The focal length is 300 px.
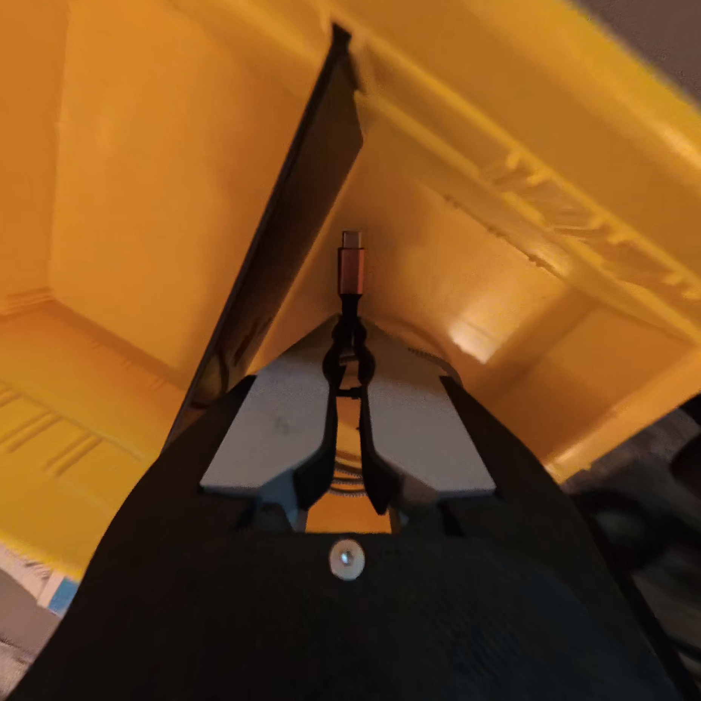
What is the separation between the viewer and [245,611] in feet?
0.146

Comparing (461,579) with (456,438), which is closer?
(461,579)

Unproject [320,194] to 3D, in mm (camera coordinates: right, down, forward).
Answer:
(-11, -56, 108)

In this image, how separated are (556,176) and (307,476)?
8.6 centimetres

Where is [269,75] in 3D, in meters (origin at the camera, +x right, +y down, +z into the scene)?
(-0.033, -0.112, 0.122)

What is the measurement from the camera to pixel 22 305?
17.9cm

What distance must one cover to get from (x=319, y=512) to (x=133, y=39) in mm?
259

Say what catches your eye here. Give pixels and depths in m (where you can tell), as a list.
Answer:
- USB-C cable (352, 271)
- yellow bin (498, 149): 0.069 m

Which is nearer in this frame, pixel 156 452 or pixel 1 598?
pixel 156 452

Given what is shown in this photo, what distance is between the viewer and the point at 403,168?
131 mm

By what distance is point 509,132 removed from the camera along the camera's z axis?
6.1 centimetres

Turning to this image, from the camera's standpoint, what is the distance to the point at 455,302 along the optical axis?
6.07 inches

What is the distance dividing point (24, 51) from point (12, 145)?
1.49 inches

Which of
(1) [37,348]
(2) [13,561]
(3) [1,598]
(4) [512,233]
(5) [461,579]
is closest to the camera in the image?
(5) [461,579]

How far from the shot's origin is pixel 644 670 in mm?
43

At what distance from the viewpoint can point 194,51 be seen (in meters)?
0.128

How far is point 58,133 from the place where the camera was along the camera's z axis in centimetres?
14.7

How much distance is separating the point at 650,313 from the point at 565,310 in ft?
0.145
